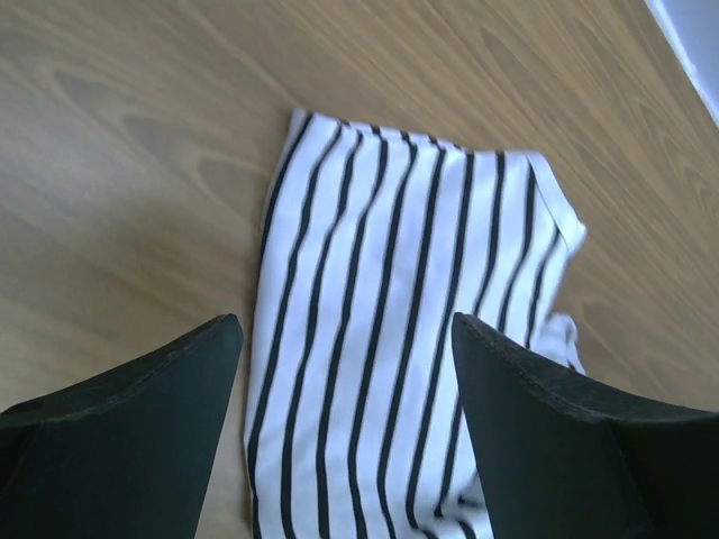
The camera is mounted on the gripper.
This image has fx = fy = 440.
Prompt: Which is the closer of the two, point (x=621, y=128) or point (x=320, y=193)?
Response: point (x=320, y=193)

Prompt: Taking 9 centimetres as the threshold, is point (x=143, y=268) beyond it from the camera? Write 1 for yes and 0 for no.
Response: 1

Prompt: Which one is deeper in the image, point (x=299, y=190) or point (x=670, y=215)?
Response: point (x=670, y=215)

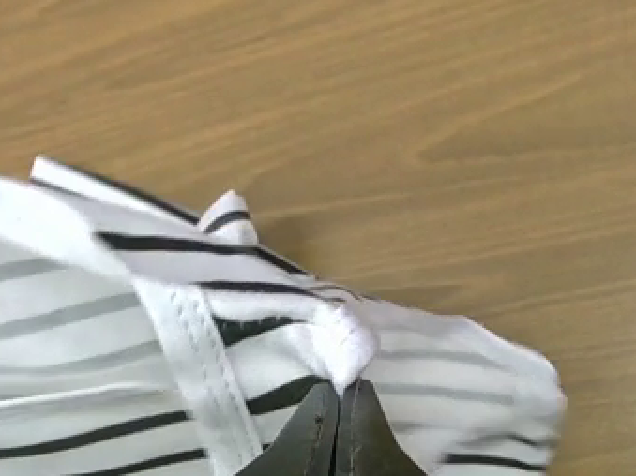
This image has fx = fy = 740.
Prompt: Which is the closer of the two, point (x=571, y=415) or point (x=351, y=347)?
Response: point (x=351, y=347)

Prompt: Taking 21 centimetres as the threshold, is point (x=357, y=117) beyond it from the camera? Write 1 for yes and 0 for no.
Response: 1

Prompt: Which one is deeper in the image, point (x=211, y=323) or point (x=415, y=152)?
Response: point (x=415, y=152)

